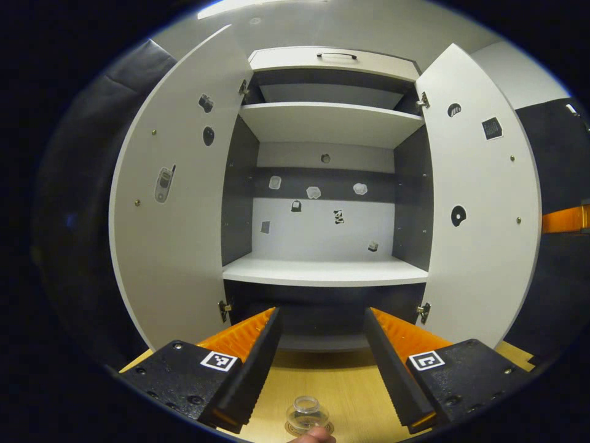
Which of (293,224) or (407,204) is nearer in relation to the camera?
(407,204)

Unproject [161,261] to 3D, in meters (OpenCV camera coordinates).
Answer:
(-0.176, 0.056, 0.209)

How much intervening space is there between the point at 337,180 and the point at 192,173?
1.557 ft

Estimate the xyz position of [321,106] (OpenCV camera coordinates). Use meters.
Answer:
(0.053, -0.316, 0.395)

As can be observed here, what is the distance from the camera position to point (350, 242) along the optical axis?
2.060 feet

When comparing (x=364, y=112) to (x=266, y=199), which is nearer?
(x=364, y=112)

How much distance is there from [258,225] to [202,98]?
1.585ft

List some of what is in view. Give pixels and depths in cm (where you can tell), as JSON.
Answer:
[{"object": "thin round coaster", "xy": [289, 427]}, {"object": "white cabinet", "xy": [324, 270], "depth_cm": 44.3}, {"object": "cabinet shelves", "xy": [330, 120], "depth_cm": 47.0}, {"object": "wooden tabletop", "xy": [348, 381]}]

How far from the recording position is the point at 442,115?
274mm

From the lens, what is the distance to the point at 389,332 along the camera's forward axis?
93 mm

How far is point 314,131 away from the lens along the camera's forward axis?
1.808 ft

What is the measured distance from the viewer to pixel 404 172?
1.754 feet

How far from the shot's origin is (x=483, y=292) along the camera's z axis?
170 millimetres

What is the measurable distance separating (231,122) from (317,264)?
1.503 feet

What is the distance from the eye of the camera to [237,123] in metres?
0.44

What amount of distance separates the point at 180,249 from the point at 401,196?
60.9 centimetres

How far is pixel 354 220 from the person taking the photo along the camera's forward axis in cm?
62.4

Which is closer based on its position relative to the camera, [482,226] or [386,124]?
[482,226]
